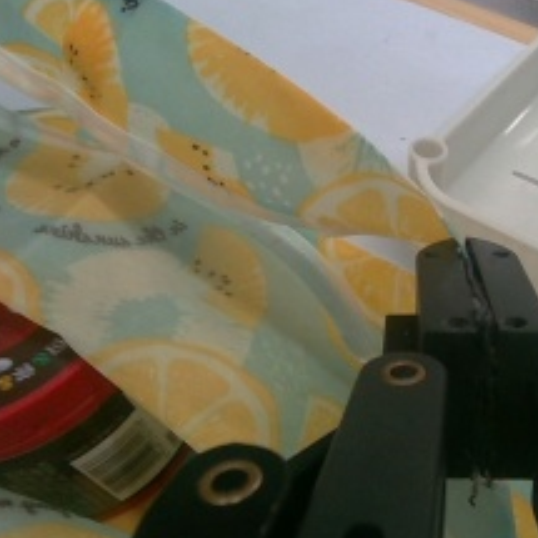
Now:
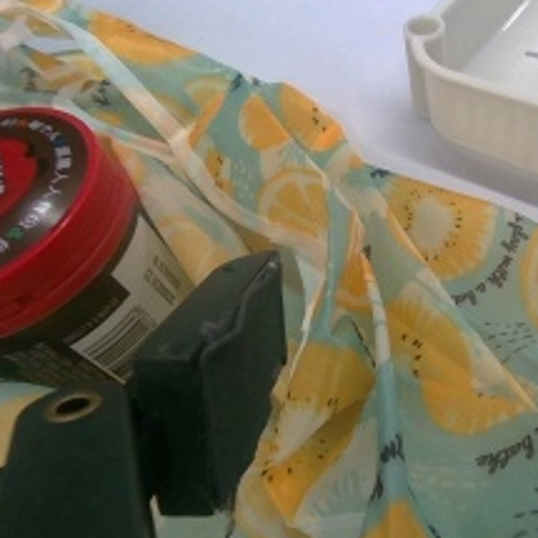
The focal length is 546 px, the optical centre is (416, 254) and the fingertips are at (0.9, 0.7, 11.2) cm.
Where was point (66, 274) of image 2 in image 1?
[83, 399]
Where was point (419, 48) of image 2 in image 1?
[423, 171]
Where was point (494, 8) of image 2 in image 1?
[490, 127]
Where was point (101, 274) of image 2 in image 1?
[109, 399]
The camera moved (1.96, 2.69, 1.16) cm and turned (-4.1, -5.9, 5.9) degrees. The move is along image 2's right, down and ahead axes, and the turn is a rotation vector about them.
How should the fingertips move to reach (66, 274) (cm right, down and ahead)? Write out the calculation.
Same point in image 1: (83, 399)
Lens distortion: small
Corrected for the turn = (83, 399) rotated by (4.1, 5.9, -5.9) degrees = (174, 380)
Shift in x = 174 - 66 = 108 px
Pixels from centre = 174 - 416 = -242 px
Depth = (focal length * move right - pixels from centre * move ahead) / shift = (546 * 1.96 - (-242) * 1.16) / 108 = (1070.16 - (-280.72)) / 108 = 1350.88 / 108 = 12.5 cm
Right of the camera = (x - centre x) * depth / focal length = (66 - 416) * 12.5 / 546 = -8.0 cm
Down from the camera = (y - centre y) * depth / focal length = (274 - 254) * 12.5 / 546 = 0.5 cm
From the fingertips = (right, down, depth) - fingertips = (-8.0, 0.5, 12.5) - (0.9, 0.7, 11.2) = (-8.9, -0.2, 1.3) cm
Would the fingertips close on that exact spot? no
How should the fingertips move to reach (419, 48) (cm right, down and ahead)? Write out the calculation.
Same point in image 1: (423, 171)
Lens distortion: small
Corrected for the turn = (423, 171) rotated by (4.1, 5.9, -5.9) degrees = (469, 127)
Shift in y = 127 - 48 = 79 px
Pixels from centre = 127 - 254 = -127 px
Depth = (focal length * move down - pixels from centre * move ahead) / shift = (546 * 2.69 - (-127) * 1.16) / 79 = (1468.74 - (-147.32)) / 79 = 1616.06 / 79 = 20.5 cm
Right of the camera = (x - centre x) * depth / focal length = (419 - 416) * 20.5 / 546 = 0.1 cm
Down from the camera = (y - centre y) * depth / focal length = (48 - 254) * 20.5 / 546 = -7.7 cm
From the fingertips = (right, down, depth) - fingertips = (0.1, -7.7, 20.5) - (0.9, 0.7, 11.2) = (-0.8, -8.4, 9.3) cm
Would the fingertips close on that exact spot? no
